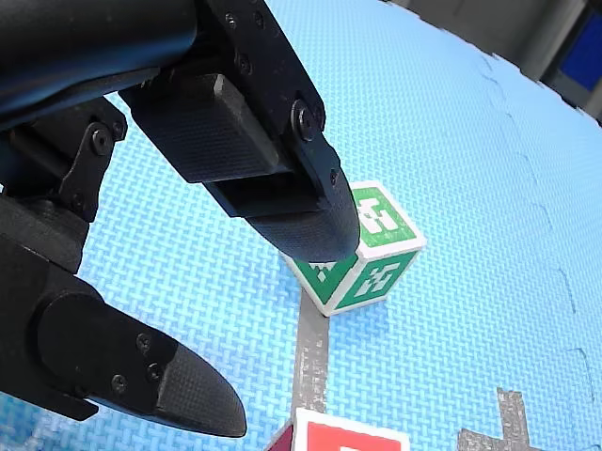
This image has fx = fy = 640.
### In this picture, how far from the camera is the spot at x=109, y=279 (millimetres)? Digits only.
199

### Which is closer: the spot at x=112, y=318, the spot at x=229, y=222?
spot at x=112, y=318

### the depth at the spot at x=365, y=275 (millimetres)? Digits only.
211

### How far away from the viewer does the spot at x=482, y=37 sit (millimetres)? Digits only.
2225

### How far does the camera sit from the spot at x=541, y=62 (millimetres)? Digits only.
2233

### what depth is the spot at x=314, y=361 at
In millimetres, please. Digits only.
208

